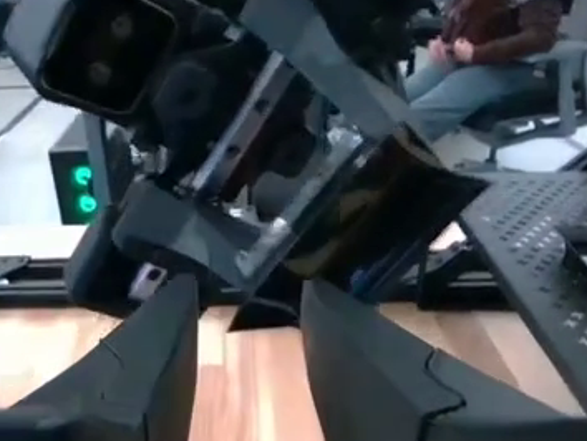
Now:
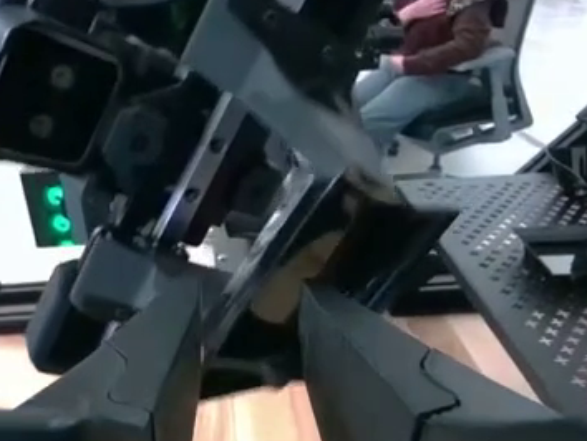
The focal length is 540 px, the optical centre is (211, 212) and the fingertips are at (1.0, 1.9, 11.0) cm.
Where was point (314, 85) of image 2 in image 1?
[363, 54]
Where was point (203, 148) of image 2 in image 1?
[248, 107]
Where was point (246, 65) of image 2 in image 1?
[299, 29]
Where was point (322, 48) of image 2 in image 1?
[372, 20]
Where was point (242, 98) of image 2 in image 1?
[293, 60]
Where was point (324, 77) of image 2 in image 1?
[372, 47]
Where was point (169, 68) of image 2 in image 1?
[222, 28]
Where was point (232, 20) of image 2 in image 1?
out of view
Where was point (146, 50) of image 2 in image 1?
[202, 9]
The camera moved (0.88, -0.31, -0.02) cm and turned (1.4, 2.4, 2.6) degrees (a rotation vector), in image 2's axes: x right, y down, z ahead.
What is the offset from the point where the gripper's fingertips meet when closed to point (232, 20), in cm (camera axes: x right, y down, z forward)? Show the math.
In image 1: out of view, so can't triangulate
Depth by eye ≈ 15.6 cm
Right of the camera = (x − centre x) × depth ÷ focal length = (232 − 211) × 15.6 ÷ 540 = 0.6 cm
Down from the camera = (y − centre y) × depth ÷ focal length = (20 − 212) × 15.6 ÷ 540 = -5.5 cm
Offset = (right, down, depth) − fingertips = (0.6, -5.5, 15.6) − (1.0, 1.9, 11.0) = (-0.4, -7.4, 4.6) cm
If I closed now, would that point be between the fingertips? no
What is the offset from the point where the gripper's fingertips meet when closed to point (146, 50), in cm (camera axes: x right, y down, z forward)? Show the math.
In image 1: (202, 9)
Lens distortion: small
Without the rotation = (202, 9) rotated by (-1.4, -2.4, -2.6) degrees = (171, 25)
Disparity in x = 171 − 146 = 25 px
Pixels from centre = 171 − 211 = -40 px
Depth = (focal length × move right − pixels from centre × move ahead) ÷ disparity = (540 × 0.88 − (-40) × (-0.02)) ÷ 25 = (475.2 − 0.8) ÷ 25 = 474.4 ÷ 25 = 19.0 cm
Right of the camera = (x − centre x) × depth ÷ focal length = (146 − 211) × 19.0 ÷ 540 = -2.3 cm
Down from the camera = (y − centre y) × depth ÷ focal length = (50 − 212) × 19.0 ÷ 540 = -5.7 cm
Offset = (right, down, depth) − fingertips = (-2.3, -5.7, 19.0) − (1.0, 1.9, 11.0) = (-3.3, -7.6, 8.0) cm
If I closed now, would that point be between the fingertips? no
